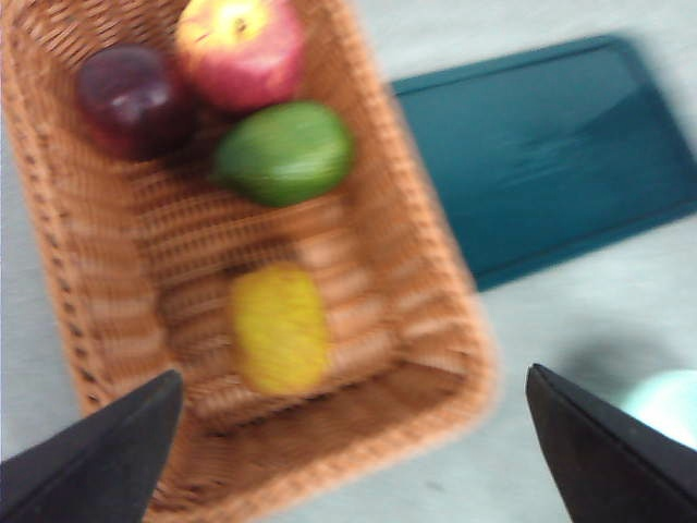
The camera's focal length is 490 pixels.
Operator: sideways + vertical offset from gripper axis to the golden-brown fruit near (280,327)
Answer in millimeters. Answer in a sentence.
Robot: To center the golden-brown fruit near (280,327) on the tool axis, the gripper moves 39 mm to the left and 46 mm down.
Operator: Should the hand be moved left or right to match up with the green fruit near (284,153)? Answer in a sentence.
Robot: In the photo, the green fruit near (284,153) is found to the left of the gripper.
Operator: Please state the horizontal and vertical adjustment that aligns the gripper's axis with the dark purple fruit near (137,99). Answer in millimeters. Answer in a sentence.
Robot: To line the gripper up with the dark purple fruit near (137,99) in its own frame, it should move 114 mm to the left and 60 mm up.
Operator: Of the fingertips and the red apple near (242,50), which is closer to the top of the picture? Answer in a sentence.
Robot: The red apple near (242,50) is closer to the top edge than the fingertips.
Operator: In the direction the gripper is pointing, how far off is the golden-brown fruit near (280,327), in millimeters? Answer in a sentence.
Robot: In the gripper's forward direction, the gap from the tips to the golden-brown fruit near (280,327) measures 115 mm.
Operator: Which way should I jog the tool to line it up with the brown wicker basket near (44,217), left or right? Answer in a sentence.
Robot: The lateral correction needed for the brown wicker basket near (44,217) is to the left.
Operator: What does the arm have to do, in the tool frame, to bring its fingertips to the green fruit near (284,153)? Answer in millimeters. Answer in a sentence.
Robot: The fingertips will meet the green fruit near (284,153) after a gripper-frame move of 40 mm to the left, 32 mm up and 170 mm forward.
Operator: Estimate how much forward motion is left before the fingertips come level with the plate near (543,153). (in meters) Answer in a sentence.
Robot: The fingertips would come level with the plate near (543,153) after a forward move of 0.269 m.
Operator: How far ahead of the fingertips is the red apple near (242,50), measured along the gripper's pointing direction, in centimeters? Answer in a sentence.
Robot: The approach depth from the fingertips to the red apple near (242,50) is about 18.1 cm.
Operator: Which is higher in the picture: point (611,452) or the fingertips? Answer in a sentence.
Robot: The fingertips are higher in the picture.
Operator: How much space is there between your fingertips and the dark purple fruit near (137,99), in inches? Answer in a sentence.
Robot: The distance from the fingertips to the dark purple fruit near (137,99) is 8.3 in.
